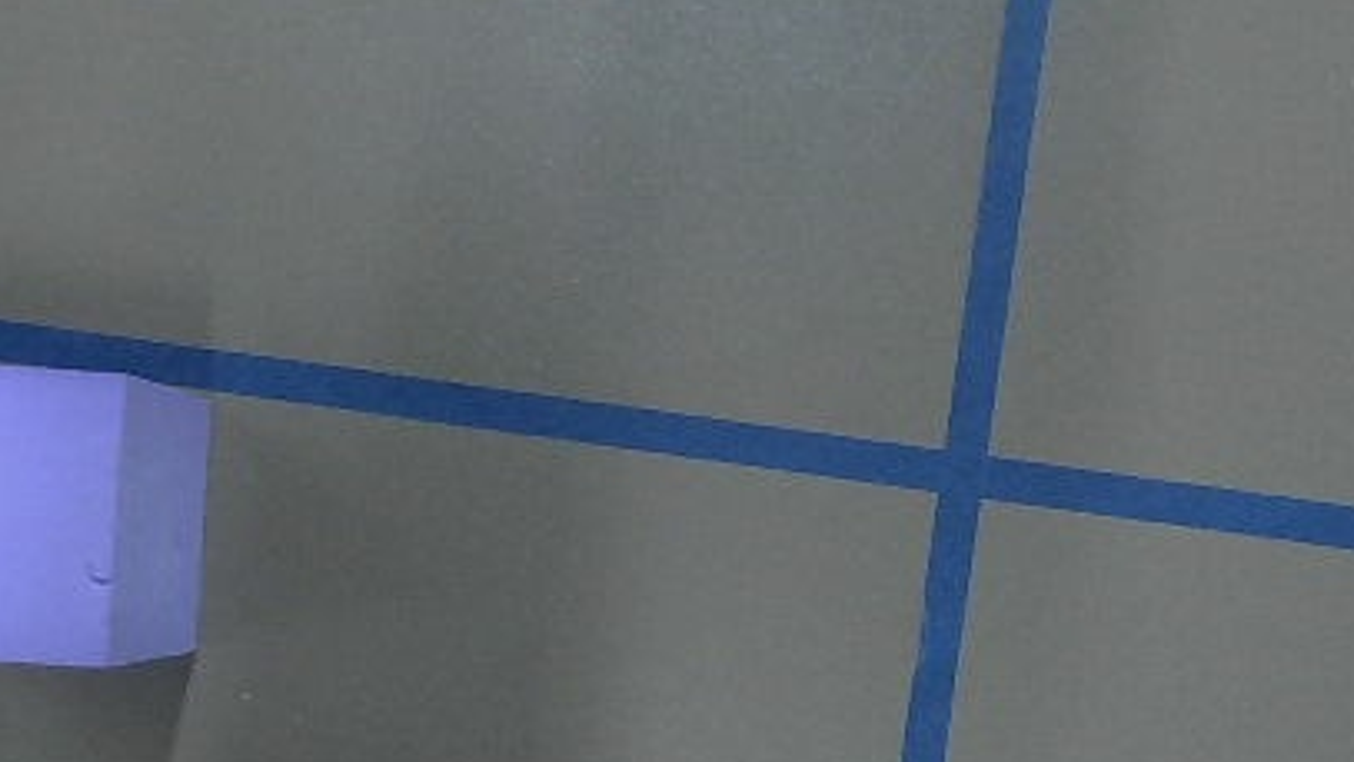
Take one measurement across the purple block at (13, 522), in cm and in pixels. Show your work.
Real size ≈ 6.0 cm
Edges: (4, 662), (24, 366)
Size in pixels = sqrt((24 - 4)^2 + (662 - 366)^2) = 297 px
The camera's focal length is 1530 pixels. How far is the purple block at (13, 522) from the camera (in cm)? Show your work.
Depth = focal length * real size / size in pixels = 1530 * 6.0 / 297 = 30.9 cm
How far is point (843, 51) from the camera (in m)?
0.370
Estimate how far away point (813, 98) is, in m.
0.370
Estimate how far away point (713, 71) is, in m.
0.371
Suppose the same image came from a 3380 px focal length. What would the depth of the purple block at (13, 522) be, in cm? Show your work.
Depth = focal length * real size / size in pixels = 3380 * 6.0 / 297 = 68.3 cm
